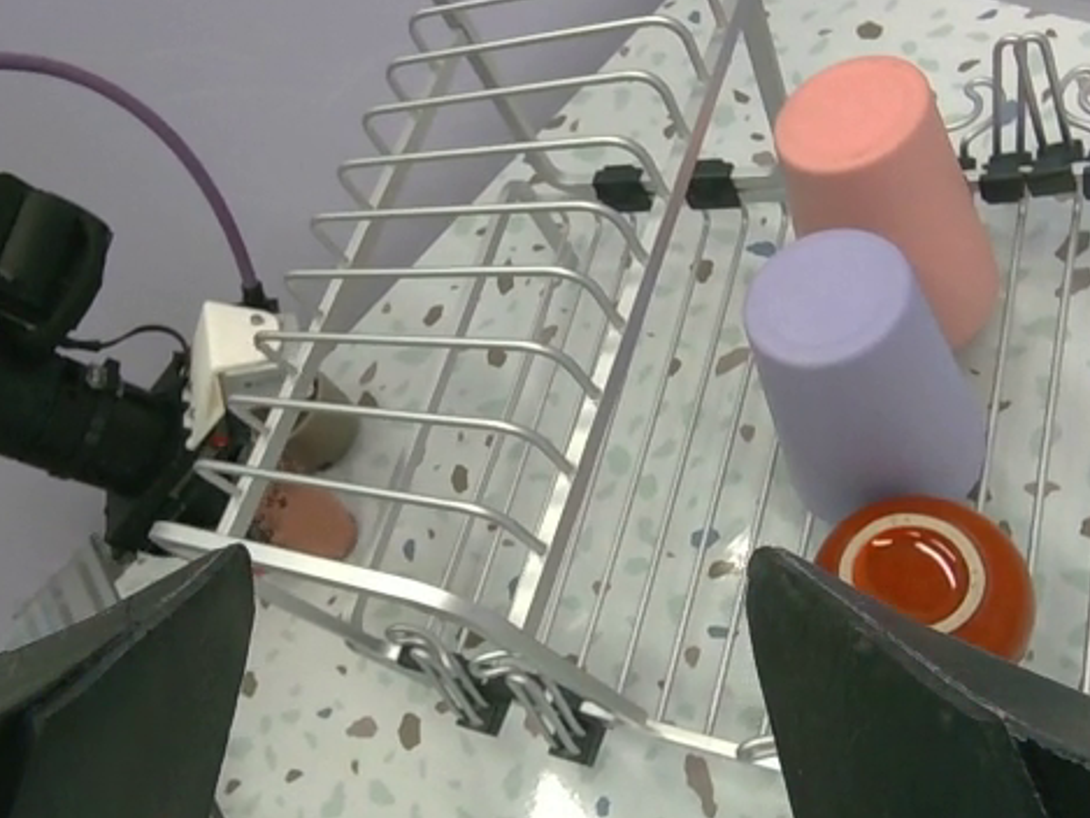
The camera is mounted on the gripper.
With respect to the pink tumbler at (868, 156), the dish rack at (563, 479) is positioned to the left in the frame.
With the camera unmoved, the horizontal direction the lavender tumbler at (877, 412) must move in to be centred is left.
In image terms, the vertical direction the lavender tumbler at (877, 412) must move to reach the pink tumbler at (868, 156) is up.
